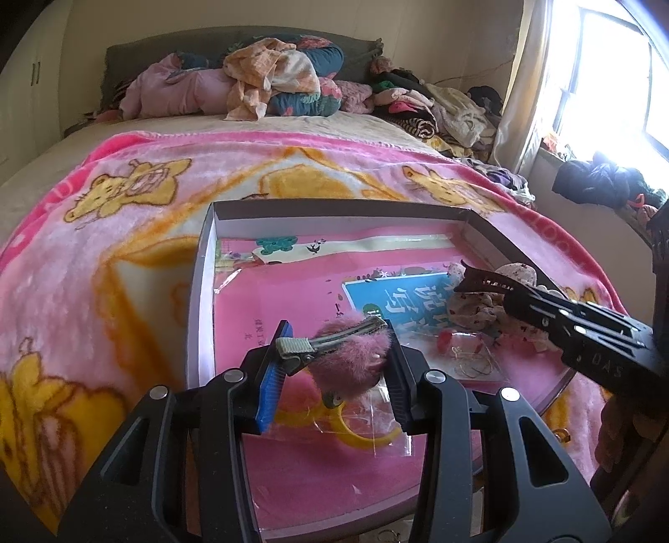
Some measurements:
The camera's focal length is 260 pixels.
Euclidean the spot at pixel <530, 247>–the spot at pixel <196, 148> (cm) = 60.5
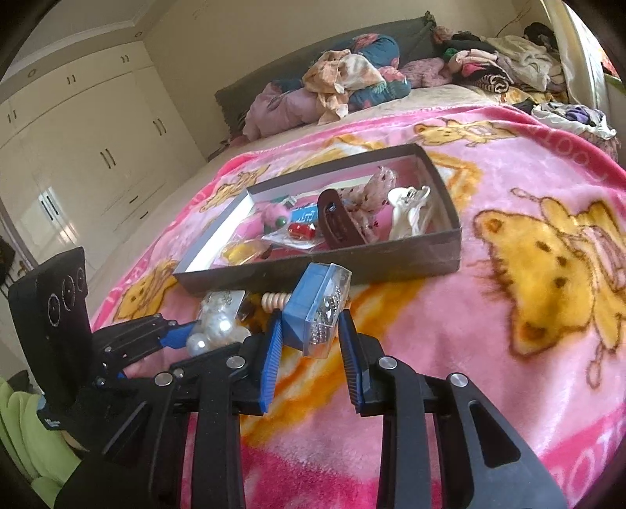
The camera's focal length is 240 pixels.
Euclidean the spot at pixel <240, 133>–the spot at pixel <172, 111> (cm) = 115.3
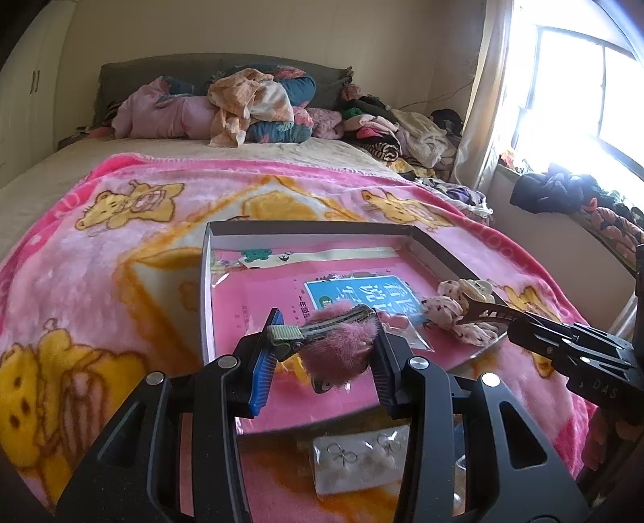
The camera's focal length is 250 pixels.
Euclidean the spot at pixel <479, 194>–the spot at pixel <140, 210> (cm) = 175.5
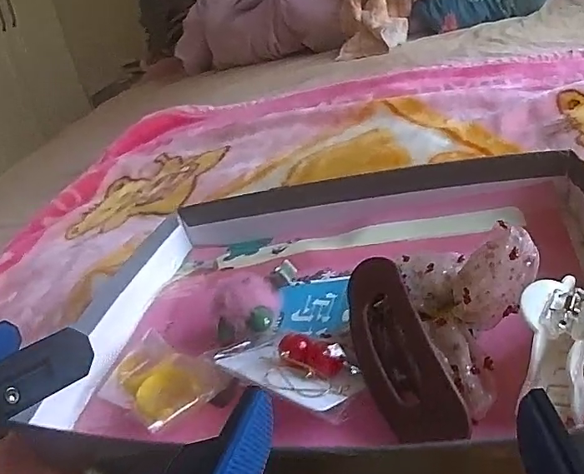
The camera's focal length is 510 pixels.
Euclidean the spot at pixel <57, 363>–the spot at pixel <32, 74> (cm) = 290.2
